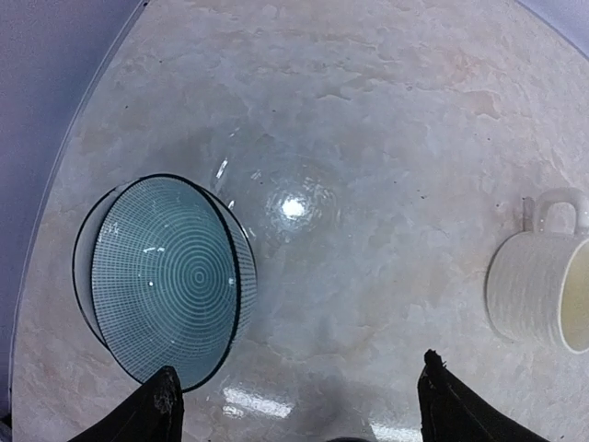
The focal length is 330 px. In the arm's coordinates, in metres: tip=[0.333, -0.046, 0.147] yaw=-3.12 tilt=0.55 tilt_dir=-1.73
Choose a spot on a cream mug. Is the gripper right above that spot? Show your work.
Cream mug: at (538, 272)
Where the gripper would land: (277, 307)
Gap right in the picture ≈ 0.183 m
Gap up in the picture ≈ 0.017 m
Picture right, in the arm's axes = (cos(yaw), sin(yaw)) = (cos(-3.12), sin(-3.12)) = (-1.000, -0.022)
Picture up, in the arm's axes = (-sin(yaw), cos(yaw)) = (0.022, -1.000)
Move = gap right × picture right + gap up × picture up = 0.183 × (-1.000, -0.022) + 0.017 × (0.022, -1.000) = (-0.183, -0.021) m
New position = tip + move = (0.333, -0.046) + (-0.183, -0.021) = (0.150, -0.067) m
Distance to move = √((-0.183)² + (-0.021)²) = 0.184 m
Lined up (within 0.02 m)? 0.184 ≥ 0.02, so no
